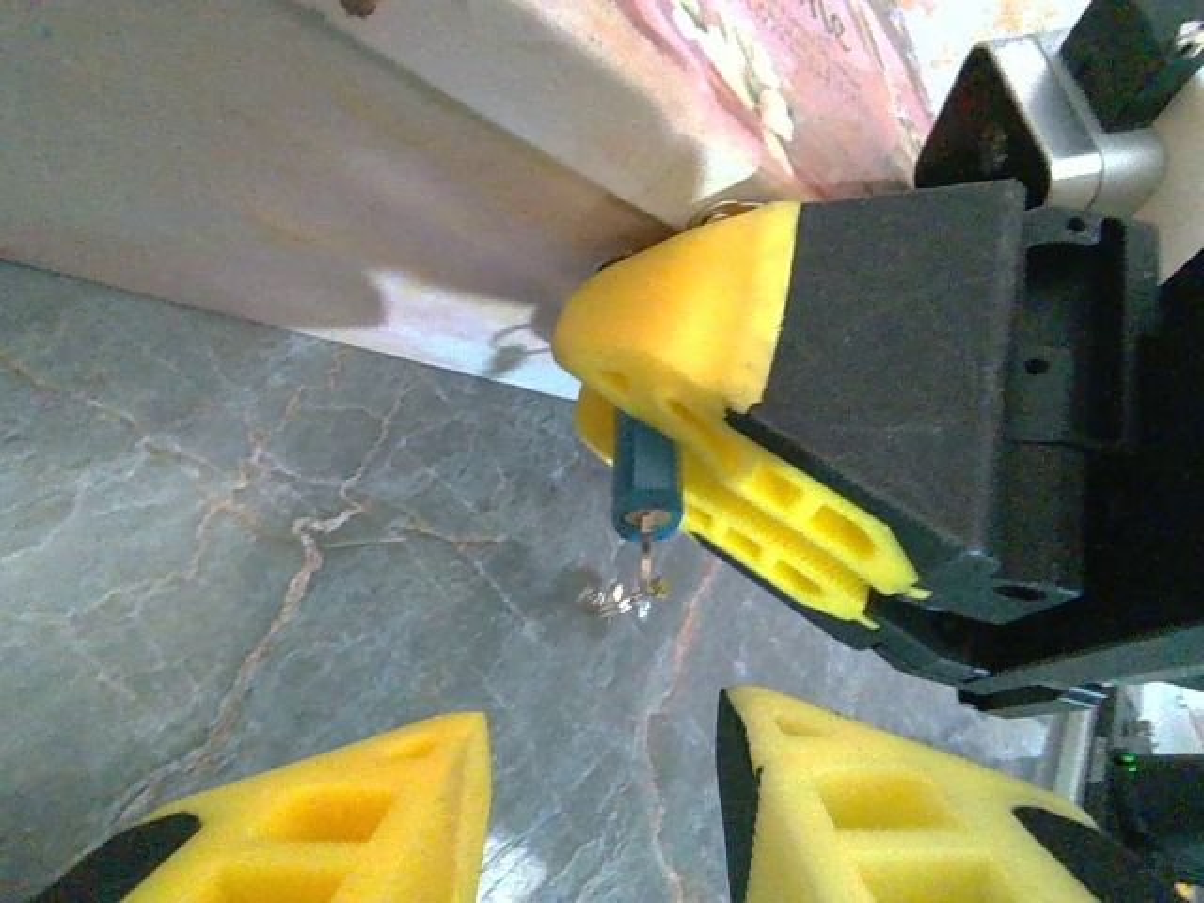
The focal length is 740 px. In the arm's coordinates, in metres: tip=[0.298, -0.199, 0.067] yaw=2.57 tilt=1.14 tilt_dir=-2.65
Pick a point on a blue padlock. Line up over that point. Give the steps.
Blue padlock: at (644, 476)
Where the gripper would land: (370, 753)
Gap right in the image ≈ 0.007 m
Gap up in the image ≈ 0.037 m
Image right, in the arm's axes = (cos(yaw), sin(yaw)) = (cos(2.57), sin(2.57)) = (-0.841, 0.541)
Image up, in the arm's axes = (-sin(yaw), cos(yaw)) = (-0.541, -0.841)
Move = gap right × image right + gap up × image up = 0.007 × (-0.841, 0.541) + 0.037 × (-0.541, -0.841) = (-0.026, -0.027) m
New position = tip + move = (0.298, -0.199) + (-0.026, -0.027) = (0.272, -0.226) m
Length of the move = √((-0.026)² + (-0.027)²) = 0.037 m
Already lined up (within 0.02 m)? 0.037 ≥ 0.02, so no
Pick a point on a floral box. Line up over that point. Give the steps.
Floral box: at (379, 170)
Where the gripper would land: (370, 753)
Gap right in the image ≈ -0.040 m
Gap up in the image ≈ 0.069 m
Image right, in the arm's axes = (cos(yaw), sin(yaw)) = (cos(2.57), sin(2.57)) = (-0.841, 0.541)
Image up, in the arm's axes = (-sin(yaw), cos(yaw)) = (-0.541, -0.841)
Move = gap right × image right + gap up × image up = -0.040 × (-0.841, 0.541) + 0.069 × (-0.541, -0.841) = (-0.004, -0.080) m
New position = tip + move = (0.298, -0.199) + (-0.004, -0.080) = (0.294, -0.279) m
Length of the move = √((-0.004)² + (-0.080)²) = 0.080 m
Already lined up (within 0.02 m)? 0.080 ≥ 0.02, so no
